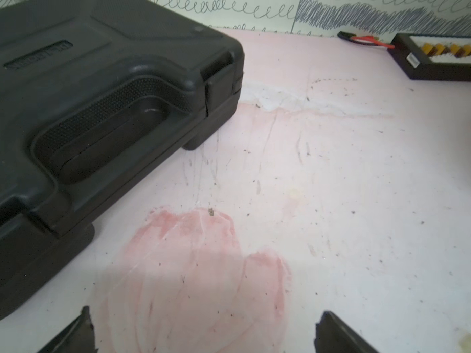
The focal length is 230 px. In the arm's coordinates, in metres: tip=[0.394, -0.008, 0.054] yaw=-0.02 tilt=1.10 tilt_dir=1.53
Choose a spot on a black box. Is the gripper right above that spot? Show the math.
Black box: at (455, 72)
Going straight down, the gripper lands at: (203, 338)
Error right in the picture ≈ 0.288 m
Error up in the picture ≈ 0.249 m
Picture right, in the arm's axes = (cos(yaw), sin(yaw)) = (cos(-0.02), sin(-0.02)) = (1.000, -0.020)
Picture up, in the arm's axes = (-sin(yaw), cos(yaw)) = (0.020, 1.000)
Move = error right * picture right + error up * picture up = 0.288 * (1.000, -0.020) + 0.249 * (0.020, 1.000) = (0.293, 0.243) m
Goal = tip + move = (0.394, -0.008) + (0.293, 0.243) = (0.687, 0.235) m
Length of the move = sqrt(0.293^2 + 0.243^2) = 0.381 m
Lined up (within 0.02 m)? 0.381 >= 0.02, so no
